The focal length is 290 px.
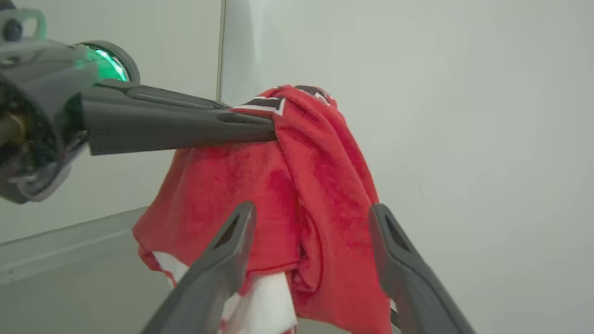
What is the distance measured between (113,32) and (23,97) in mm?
654

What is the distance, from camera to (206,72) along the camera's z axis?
0.82 m

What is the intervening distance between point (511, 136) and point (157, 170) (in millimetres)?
806

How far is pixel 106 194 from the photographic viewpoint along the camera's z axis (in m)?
0.70

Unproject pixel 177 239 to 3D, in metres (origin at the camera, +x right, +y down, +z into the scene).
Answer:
(-0.054, 0.033, 0.130)

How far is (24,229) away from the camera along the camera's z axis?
58.7 cm

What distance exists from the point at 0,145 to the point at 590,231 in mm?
644

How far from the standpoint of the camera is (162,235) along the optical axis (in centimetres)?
13.5

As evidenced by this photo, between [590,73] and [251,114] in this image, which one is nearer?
[251,114]

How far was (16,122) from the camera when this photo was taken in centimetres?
9.9

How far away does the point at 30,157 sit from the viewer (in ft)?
0.35

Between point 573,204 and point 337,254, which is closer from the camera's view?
point 337,254

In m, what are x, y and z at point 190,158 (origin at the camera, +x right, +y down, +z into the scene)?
(-0.050, -0.004, 0.139)

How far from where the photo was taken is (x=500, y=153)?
482 millimetres

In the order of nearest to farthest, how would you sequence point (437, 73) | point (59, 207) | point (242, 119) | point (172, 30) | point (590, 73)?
1. point (242, 119)
2. point (590, 73)
3. point (437, 73)
4. point (59, 207)
5. point (172, 30)

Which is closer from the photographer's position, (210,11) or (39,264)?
(39,264)

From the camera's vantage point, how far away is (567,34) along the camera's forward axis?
394mm

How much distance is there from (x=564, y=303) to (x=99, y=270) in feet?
3.11

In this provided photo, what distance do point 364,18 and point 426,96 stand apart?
0.761 ft

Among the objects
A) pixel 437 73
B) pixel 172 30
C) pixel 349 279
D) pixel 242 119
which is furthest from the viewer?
pixel 172 30

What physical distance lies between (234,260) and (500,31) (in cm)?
57.8

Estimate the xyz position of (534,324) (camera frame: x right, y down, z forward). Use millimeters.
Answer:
(446, 294, 467)

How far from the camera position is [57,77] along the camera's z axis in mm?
111
